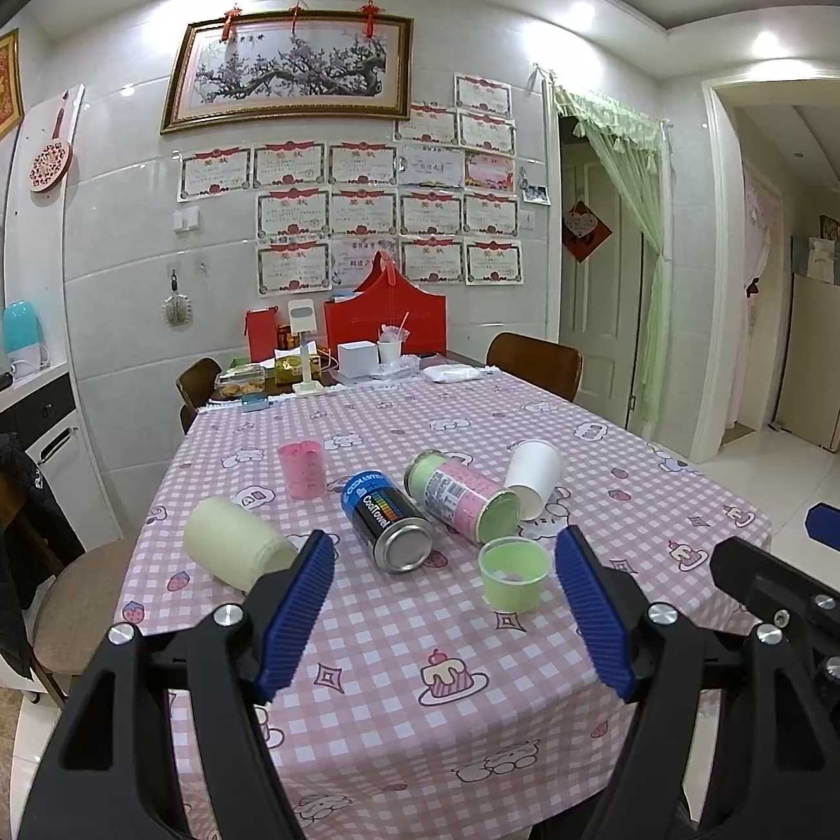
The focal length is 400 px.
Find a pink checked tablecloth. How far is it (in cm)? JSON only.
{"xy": [413, 634], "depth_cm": 30.3}
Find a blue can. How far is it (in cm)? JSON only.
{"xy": [389, 519], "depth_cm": 35.7}
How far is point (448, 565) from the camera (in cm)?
38.9
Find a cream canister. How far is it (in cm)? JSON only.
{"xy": [235, 543], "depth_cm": 31.2}
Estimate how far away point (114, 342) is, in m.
1.077
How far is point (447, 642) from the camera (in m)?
0.295
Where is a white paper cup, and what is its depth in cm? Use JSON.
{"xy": [532, 476], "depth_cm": 45.0}
